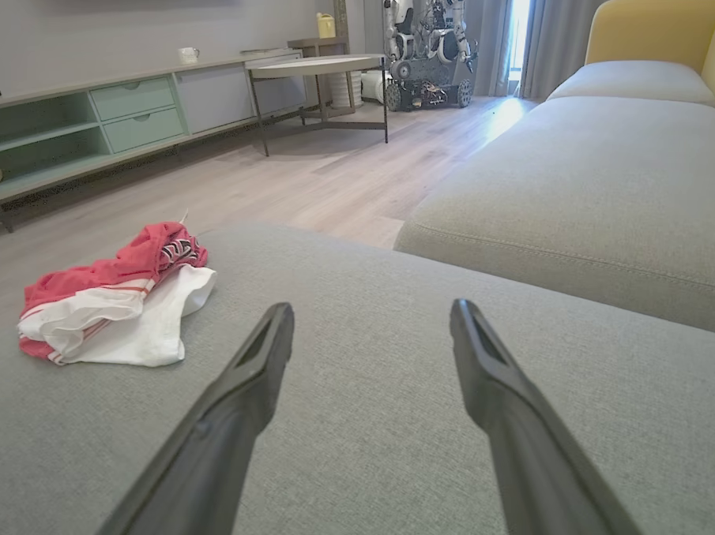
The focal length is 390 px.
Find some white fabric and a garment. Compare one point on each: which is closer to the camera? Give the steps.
White fabric: pixel (644, 80), depth ≈ 153.3 cm
Garment: pixel (85, 297), depth ≈ 37.5 cm
Comparison: 37.5 < 153.3
Answer: garment
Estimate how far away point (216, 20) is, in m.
2.466
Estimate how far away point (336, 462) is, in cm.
23.6
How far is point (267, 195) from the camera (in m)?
1.749
